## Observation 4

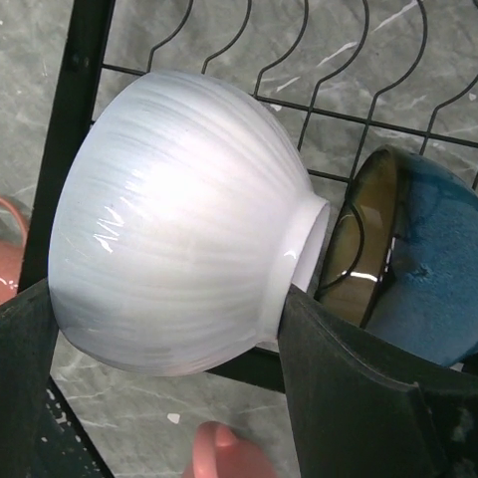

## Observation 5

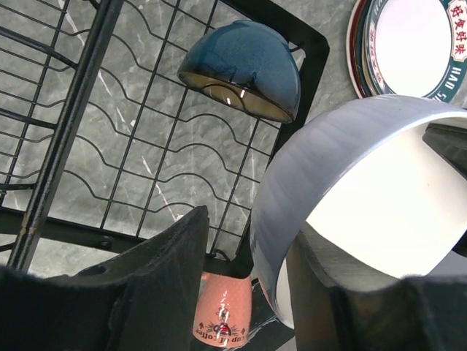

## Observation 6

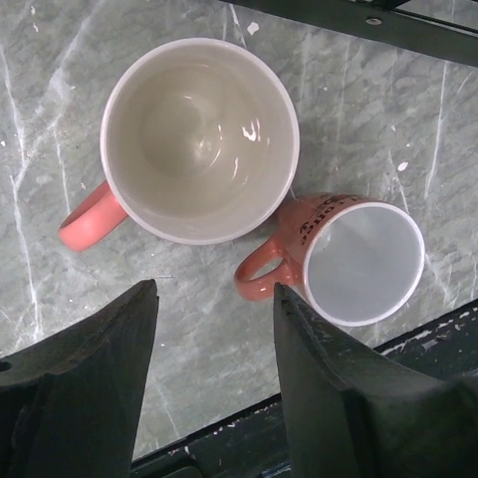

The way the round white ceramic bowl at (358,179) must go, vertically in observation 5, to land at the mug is down.
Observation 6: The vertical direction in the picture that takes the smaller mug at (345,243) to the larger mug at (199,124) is up.
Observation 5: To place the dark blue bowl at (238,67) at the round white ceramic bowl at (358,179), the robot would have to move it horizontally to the right in the image.
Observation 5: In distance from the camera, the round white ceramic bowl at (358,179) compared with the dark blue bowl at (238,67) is closer.
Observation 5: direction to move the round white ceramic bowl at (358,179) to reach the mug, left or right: left
